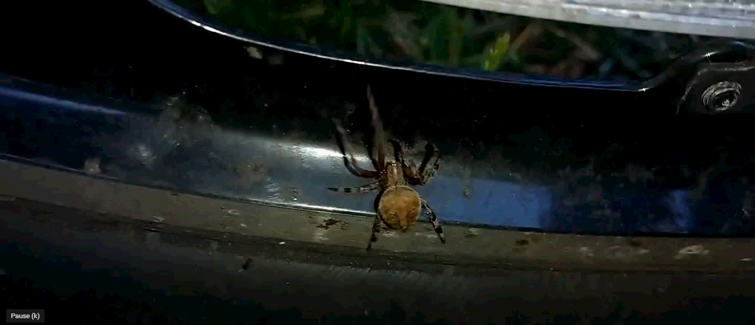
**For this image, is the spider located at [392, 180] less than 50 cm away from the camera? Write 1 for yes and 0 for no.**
1

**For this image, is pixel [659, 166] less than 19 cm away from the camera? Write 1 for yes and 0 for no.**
0

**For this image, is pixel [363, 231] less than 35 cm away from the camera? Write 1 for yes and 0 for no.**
1

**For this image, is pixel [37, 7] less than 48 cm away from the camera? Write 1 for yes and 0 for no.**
1

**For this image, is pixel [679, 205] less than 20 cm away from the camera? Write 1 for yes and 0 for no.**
0

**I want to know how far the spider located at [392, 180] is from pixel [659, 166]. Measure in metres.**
about 0.069 m

